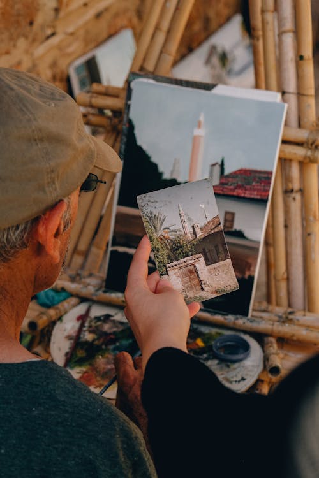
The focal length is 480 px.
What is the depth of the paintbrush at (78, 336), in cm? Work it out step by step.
Edge pixels: (89, 304), (65, 368)
Actual span across the view ~ 29.1 cm
Span in pixels = sqrt((89 - 65)**2 + (368 - 304)**2) = 68 px
Depth = focal length * actual span / span in pixels = 480 * 29.1 / 68 = 205.4 cm
